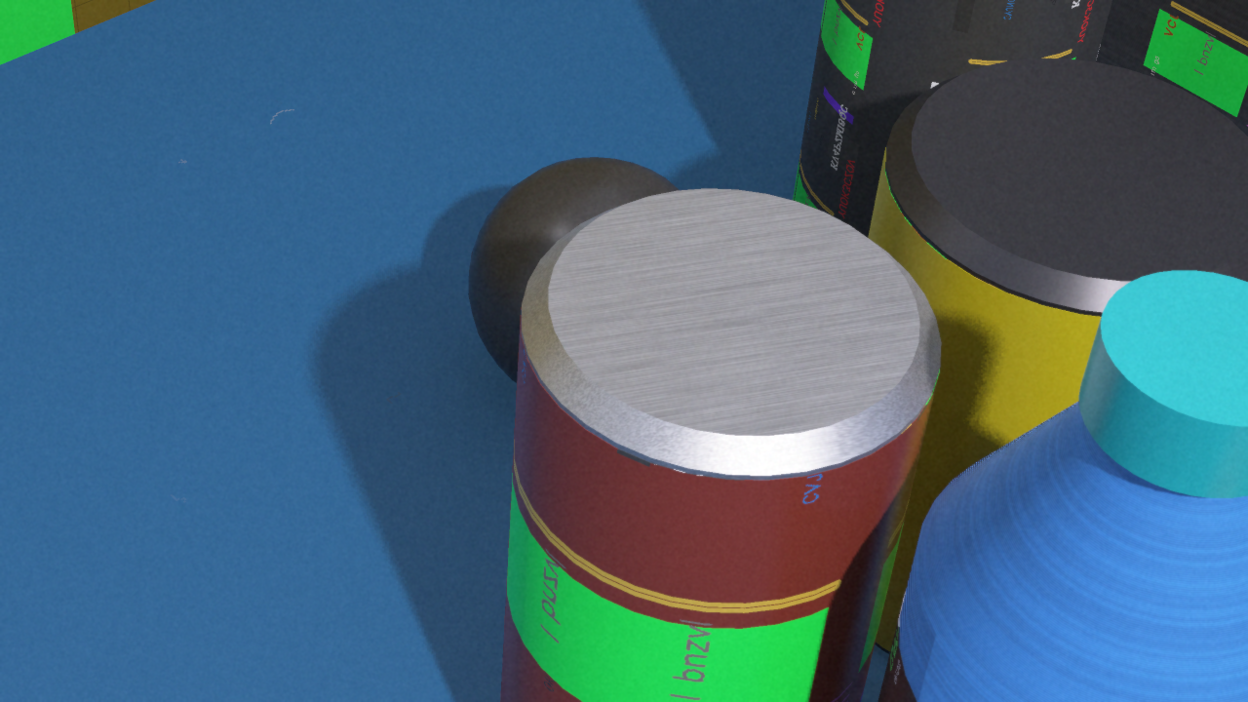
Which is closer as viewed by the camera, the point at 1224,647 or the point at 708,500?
the point at 1224,647

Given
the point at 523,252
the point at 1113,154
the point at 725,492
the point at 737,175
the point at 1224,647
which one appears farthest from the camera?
the point at 737,175

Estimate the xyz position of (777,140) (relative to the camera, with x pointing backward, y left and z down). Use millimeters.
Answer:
(-563, -41, -56)

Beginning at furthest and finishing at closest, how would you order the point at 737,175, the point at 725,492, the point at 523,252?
1. the point at 737,175
2. the point at 523,252
3. the point at 725,492

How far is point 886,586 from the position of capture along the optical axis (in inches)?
13.80

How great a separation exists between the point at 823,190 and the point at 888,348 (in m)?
0.173

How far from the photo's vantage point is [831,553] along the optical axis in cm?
32.2

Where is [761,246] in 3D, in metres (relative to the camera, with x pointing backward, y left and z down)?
(-0.336, -0.022, -0.017)

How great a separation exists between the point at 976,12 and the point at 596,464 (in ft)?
0.561

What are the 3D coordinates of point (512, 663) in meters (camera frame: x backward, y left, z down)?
(-0.368, 0.020, 0.055)

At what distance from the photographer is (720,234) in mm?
338

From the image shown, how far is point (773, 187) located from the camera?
21.55 inches

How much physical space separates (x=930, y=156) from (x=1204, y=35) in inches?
7.07

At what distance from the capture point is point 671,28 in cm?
59.8

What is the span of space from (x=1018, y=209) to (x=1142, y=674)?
11.2 cm

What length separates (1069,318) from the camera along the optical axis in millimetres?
357

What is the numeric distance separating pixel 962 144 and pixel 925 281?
28mm

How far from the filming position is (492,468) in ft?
1.526

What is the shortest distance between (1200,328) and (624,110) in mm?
309

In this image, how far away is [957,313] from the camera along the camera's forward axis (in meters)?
0.368

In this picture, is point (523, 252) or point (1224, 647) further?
point (523, 252)

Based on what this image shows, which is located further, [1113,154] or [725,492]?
[1113,154]

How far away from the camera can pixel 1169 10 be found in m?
0.531
